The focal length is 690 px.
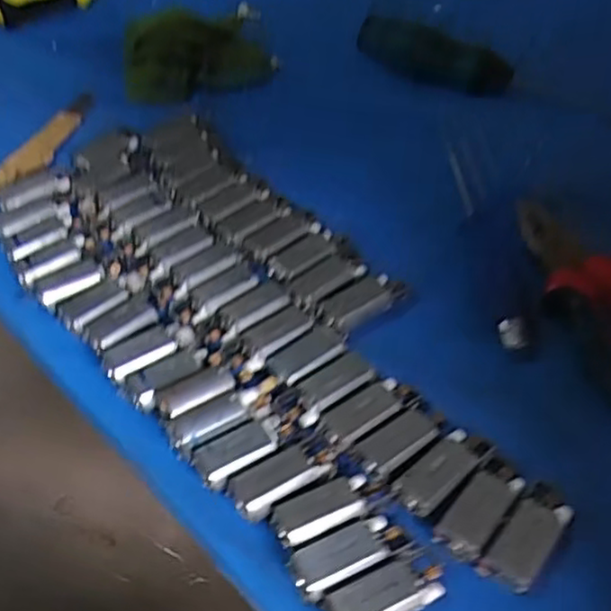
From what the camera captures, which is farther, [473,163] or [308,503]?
[473,163]

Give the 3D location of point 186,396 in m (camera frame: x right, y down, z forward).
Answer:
(-0.053, 0.041, 0.301)

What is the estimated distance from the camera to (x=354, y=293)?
13.78 inches

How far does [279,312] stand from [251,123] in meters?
0.174

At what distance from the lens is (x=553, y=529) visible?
265 mm

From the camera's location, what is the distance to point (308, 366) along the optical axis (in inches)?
12.53

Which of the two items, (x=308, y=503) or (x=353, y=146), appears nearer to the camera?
(x=308, y=503)

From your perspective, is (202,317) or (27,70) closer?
(202,317)

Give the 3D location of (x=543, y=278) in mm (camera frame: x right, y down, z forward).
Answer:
(117, -12, 350)

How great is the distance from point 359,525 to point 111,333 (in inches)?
6.01

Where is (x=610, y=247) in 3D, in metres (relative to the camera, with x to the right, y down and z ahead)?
(0.152, -0.028, 0.358)

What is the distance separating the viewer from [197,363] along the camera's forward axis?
32.4 cm

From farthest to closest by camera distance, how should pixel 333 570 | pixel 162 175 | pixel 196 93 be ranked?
pixel 196 93 → pixel 162 175 → pixel 333 570

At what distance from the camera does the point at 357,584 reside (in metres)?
0.247

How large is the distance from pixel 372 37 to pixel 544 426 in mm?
308

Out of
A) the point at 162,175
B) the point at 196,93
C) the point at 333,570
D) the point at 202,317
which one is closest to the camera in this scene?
the point at 333,570

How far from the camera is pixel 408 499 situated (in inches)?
10.82

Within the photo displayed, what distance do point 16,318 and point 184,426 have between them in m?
0.128

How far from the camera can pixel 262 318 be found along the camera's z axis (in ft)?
1.116

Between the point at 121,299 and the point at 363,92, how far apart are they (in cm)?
24.3

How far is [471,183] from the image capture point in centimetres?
40.7

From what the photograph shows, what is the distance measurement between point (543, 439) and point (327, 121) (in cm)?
26.6

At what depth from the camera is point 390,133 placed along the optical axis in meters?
0.465
